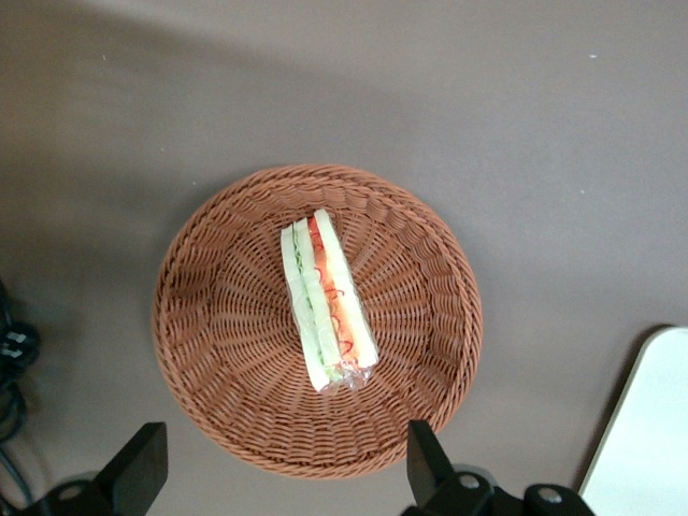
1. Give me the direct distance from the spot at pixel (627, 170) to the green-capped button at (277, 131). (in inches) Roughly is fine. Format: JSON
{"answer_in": null}
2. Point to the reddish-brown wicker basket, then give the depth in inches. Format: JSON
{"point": [215, 323], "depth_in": 16}
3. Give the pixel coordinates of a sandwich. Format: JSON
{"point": [326, 303]}
